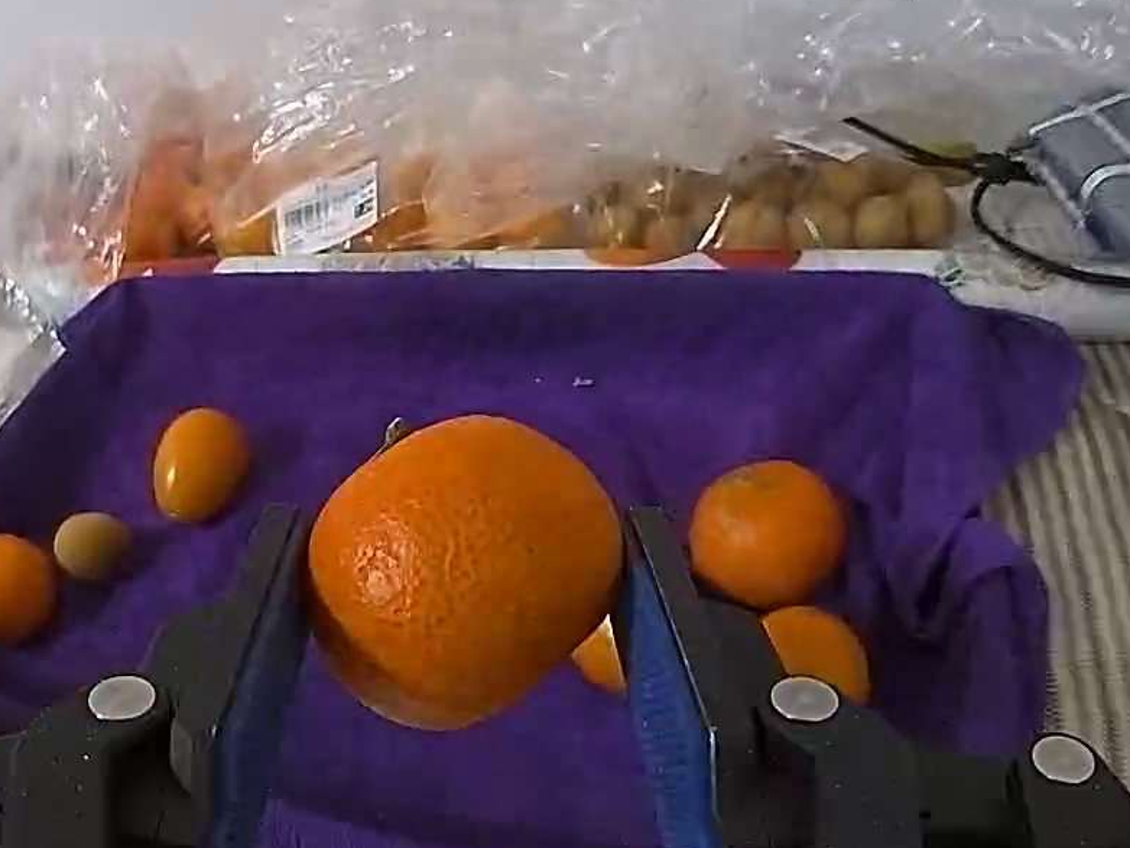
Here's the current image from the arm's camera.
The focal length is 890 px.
[request] With the large round orange located at (464, 571) as the goal, is the required motion of the small oranges to the left or to the right in the image?
[reply] Left
[request] Would the gripper, opening to 0.71 inches, be too small for the large round orange located at (464, 571)? Reply YES or NO.
[reply] YES
[request] in terms of distance from the camera, is the small oranges farther or closer than the large round orange located at (464, 571)?
[reply] Farther
